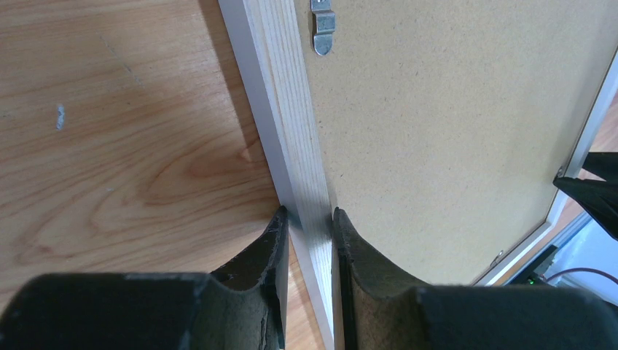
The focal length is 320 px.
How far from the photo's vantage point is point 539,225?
0.42 metres

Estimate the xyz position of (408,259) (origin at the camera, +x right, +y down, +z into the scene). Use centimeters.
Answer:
(7.2, 6.3, 24.2)

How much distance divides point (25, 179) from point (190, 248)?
60mm

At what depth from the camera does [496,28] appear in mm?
179

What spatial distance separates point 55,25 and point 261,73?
55 millimetres

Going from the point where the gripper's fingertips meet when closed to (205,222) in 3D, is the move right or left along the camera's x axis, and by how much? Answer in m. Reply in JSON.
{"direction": "left", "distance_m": 0.044}

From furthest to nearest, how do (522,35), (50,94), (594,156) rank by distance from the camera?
1. (594,156)
2. (522,35)
3. (50,94)

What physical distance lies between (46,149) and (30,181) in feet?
0.04

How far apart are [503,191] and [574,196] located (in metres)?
0.10

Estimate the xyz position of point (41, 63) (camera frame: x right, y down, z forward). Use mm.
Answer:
(-70, -30, 80)

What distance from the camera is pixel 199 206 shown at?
0.412 feet

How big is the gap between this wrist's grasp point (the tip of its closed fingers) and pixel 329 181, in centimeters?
2.0

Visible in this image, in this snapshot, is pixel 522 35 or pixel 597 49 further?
pixel 597 49

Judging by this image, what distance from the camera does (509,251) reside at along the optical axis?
15.42 inches

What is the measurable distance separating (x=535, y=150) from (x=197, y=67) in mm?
309

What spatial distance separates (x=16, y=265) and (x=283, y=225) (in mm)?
85

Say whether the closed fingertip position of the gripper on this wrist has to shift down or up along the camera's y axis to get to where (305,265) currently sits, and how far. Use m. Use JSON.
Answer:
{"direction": "down", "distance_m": 0.029}

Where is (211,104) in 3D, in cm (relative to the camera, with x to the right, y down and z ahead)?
(-3.6, -2.6, 11.0)

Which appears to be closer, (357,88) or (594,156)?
(357,88)

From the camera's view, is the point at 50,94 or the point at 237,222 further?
the point at 237,222

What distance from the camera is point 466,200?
0.26m

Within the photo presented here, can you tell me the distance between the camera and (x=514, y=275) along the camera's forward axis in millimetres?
494

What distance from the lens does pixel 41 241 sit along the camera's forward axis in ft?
0.33

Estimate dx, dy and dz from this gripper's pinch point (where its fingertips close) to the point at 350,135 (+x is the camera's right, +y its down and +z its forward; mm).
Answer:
(19, -38, 3)

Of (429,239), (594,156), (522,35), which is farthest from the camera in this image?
(594,156)

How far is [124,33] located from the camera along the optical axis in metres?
0.09

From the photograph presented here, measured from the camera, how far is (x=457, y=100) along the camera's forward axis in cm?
18.9
